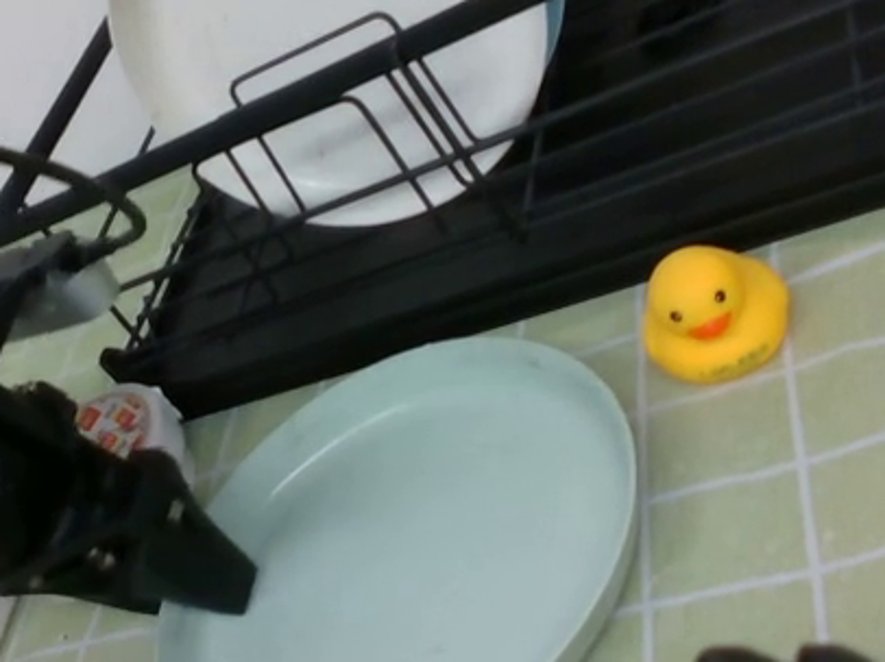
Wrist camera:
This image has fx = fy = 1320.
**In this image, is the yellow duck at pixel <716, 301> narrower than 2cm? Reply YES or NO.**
NO

